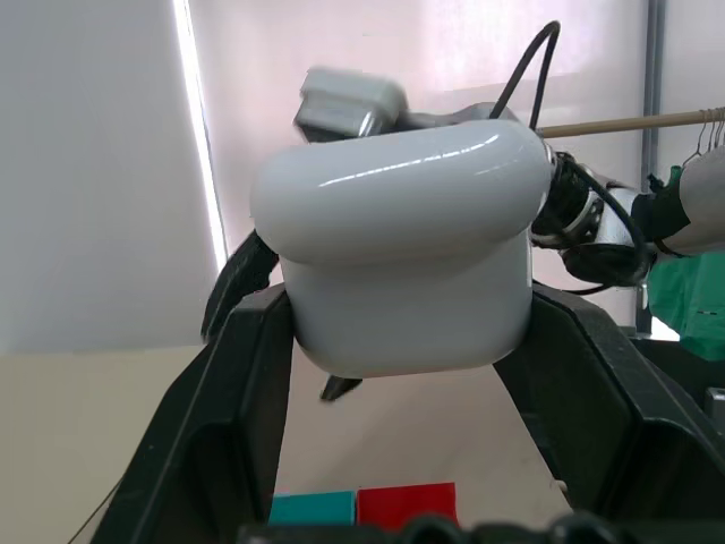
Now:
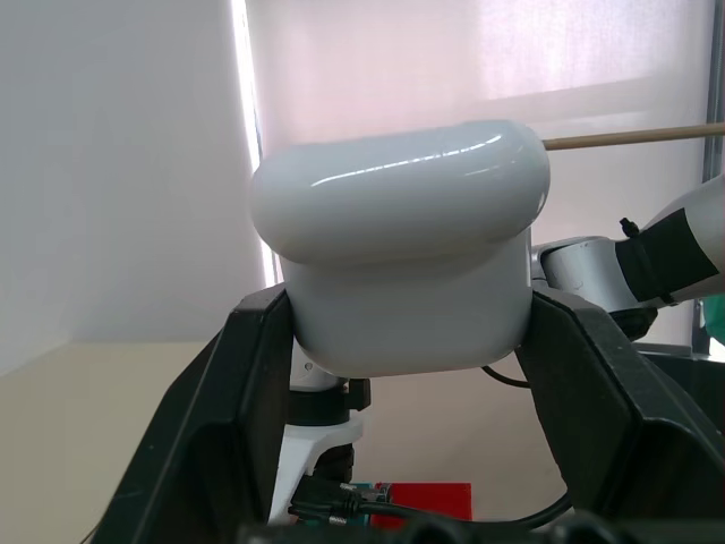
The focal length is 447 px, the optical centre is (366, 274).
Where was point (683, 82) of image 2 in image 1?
[622, 75]
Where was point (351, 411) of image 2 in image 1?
moved
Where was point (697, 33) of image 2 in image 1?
[632, 29]
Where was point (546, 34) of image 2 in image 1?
[494, 27]
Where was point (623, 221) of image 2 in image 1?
moved
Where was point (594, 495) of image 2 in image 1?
on the gripper
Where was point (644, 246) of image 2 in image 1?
moved
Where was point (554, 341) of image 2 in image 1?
on the gripper
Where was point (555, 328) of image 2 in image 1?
on the gripper
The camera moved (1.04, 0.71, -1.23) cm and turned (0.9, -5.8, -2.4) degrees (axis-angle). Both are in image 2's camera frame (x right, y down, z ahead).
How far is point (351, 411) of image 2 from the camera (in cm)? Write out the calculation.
Match in image 1: it moved, so can't triangulate
Estimated depth ~ 30.2 cm
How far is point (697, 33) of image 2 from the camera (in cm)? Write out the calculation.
Match in image 1: (632, 29)
Lens distortion: small
Corrected for the turn = (632, 29) rotated by (-0.9, 5.8, 2.4) degrees = (706, 34)
Disparity in x = 706 - 697 = 9 px, too small to triangulate
Estimated depth ~ 94.0 cm
